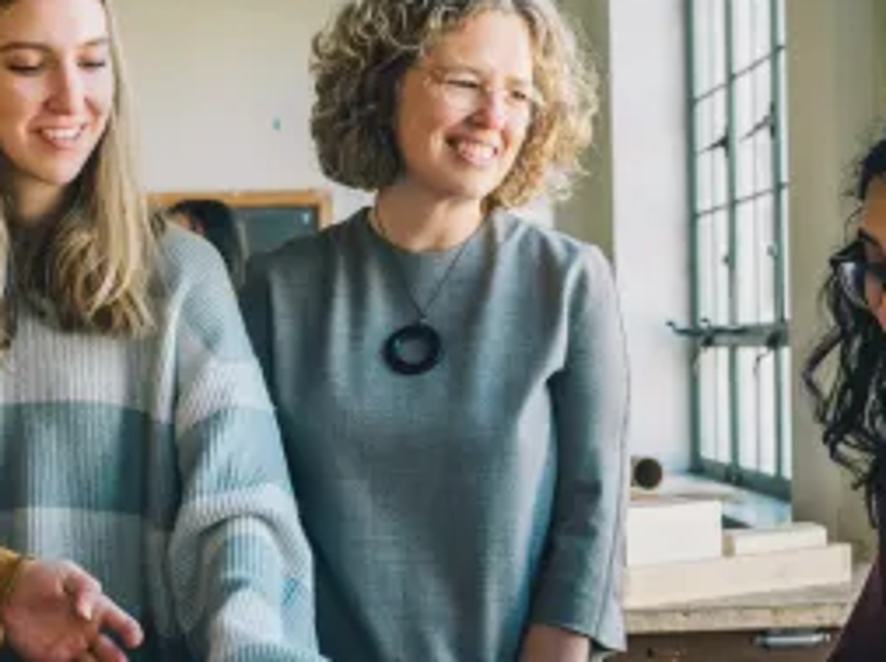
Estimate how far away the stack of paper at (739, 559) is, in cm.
316.6
